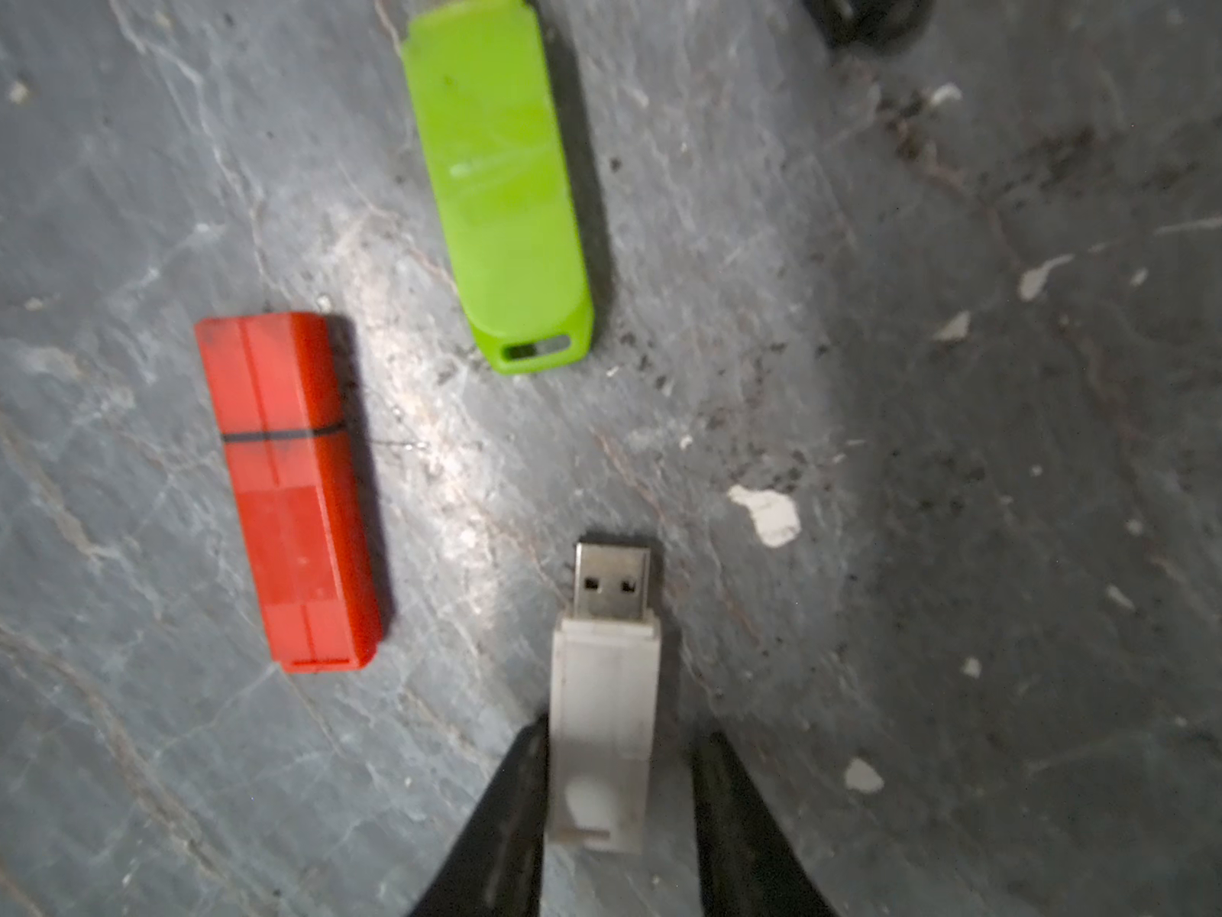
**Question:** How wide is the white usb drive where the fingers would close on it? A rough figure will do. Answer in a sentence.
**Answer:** The width across the white usb drive works out to 2 centimeters.

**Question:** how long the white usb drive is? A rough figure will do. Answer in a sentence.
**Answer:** The actual length of the white usb drive is close to 5 centimeters.

